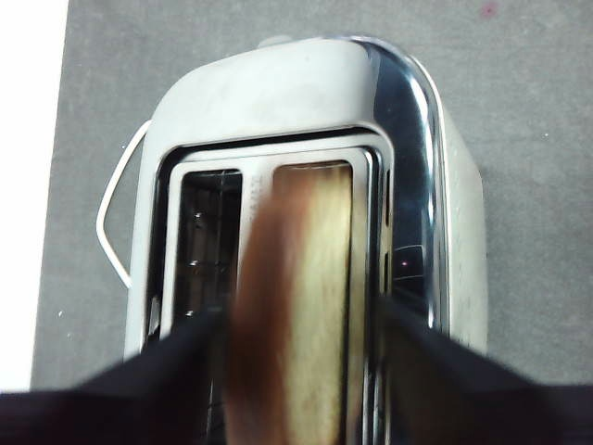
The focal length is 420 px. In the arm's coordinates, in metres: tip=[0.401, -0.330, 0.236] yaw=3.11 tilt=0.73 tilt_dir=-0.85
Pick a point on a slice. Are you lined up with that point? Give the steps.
Slice: pixel (296, 307)
Going straight down, the gripper lands at: (314, 307)
Offset right in the picture ≈ -0.005 m
Offset up in the picture ≈ 0.000 m
Picture right, in the arm's axes = (cos(yaw), sin(yaw)) = (cos(3.11), sin(3.11)) = (-1.000, 0.032)
Picture up, in the arm's axes = (-sin(yaw), cos(yaw)) = (-0.032, -1.000)
Move = offset right × picture right + offset up × picture up = -0.005 × (-1.000, 0.032) + 0.000 × (-0.032, -1.000) = (0.005, 0.000) m
New position = tip + move = (0.401, -0.330) + (0.005, 0.000) = (0.406, -0.330) m
Distance to move = √(0.005² + 0.000²) = 0.005 m
Lined up (within 0.02 m)? 0.005 < 0.02, so yes
